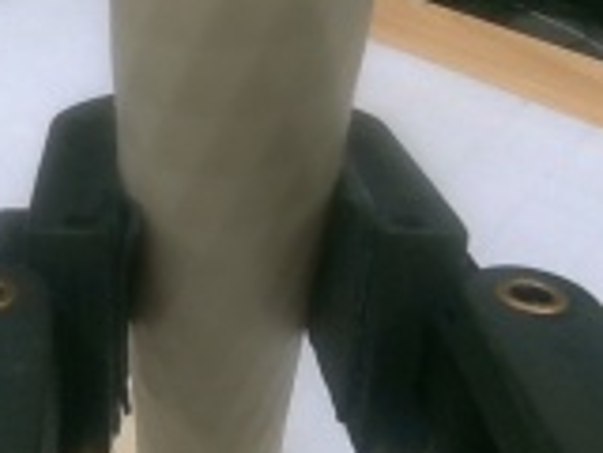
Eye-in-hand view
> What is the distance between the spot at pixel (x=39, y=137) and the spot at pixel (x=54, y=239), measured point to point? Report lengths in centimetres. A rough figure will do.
29 centimetres
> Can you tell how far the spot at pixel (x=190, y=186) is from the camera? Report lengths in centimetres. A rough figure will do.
8 centimetres
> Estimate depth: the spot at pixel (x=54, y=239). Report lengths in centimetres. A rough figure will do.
7 centimetres
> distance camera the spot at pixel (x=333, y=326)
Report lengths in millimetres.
90 millimetres
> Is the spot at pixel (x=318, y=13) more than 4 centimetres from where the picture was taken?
Yep
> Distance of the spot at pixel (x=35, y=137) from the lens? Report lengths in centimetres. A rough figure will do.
35 centimetres
